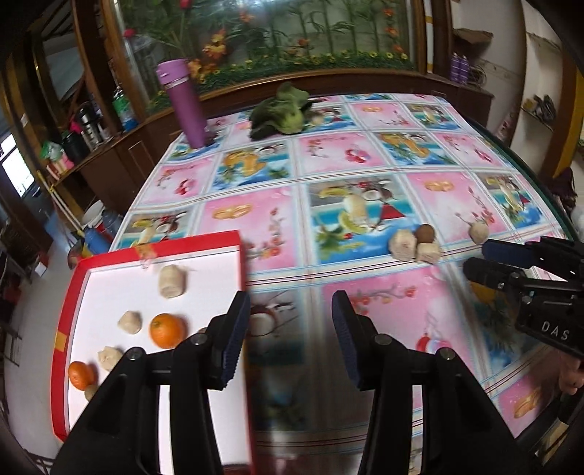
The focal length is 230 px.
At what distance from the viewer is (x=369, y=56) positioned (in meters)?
0.916

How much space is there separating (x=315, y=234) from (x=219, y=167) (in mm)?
226

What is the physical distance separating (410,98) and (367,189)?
422 millimetres

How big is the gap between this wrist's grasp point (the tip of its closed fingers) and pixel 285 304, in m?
0.061

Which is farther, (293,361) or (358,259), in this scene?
(358,259)

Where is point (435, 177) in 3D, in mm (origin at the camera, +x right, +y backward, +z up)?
(210, -264, 92)

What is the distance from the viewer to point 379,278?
0.189 meters

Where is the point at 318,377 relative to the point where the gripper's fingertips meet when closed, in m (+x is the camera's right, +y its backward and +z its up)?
(0.022, -0.013, -0.067)

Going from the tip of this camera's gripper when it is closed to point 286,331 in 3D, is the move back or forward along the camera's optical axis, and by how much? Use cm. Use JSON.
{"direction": "forward", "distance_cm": 4.2}

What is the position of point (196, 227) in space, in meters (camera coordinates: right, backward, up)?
(-0.119, -0.270, 0.017)

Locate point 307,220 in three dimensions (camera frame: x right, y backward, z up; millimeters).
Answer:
(20, -247, 22)

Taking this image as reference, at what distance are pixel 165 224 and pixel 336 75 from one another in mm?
1173

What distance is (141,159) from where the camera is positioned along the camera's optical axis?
3.663 feet

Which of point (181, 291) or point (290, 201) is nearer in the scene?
point (181, 291)

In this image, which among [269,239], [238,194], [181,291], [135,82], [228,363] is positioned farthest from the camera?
[135,82]

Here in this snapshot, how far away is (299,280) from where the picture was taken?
201 millimetres

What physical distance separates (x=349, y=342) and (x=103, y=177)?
5.409 ft

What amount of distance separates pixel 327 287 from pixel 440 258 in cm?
12.1

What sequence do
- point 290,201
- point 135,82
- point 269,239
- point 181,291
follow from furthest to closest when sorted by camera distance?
point 135,82, point 290,201, point 269,239, point 181,291

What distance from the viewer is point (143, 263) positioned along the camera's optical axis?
0.214m

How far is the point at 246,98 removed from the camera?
3.341 ft

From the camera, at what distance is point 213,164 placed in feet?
1.212

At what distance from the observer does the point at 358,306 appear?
176 mm

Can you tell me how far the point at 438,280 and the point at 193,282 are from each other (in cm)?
23.9

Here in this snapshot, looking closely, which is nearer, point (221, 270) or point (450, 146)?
point (221, 270)

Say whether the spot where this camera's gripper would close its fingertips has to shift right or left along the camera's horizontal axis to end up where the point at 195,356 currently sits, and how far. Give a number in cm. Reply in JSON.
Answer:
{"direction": "left", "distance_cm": 3.3}

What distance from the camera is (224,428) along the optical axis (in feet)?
0.390
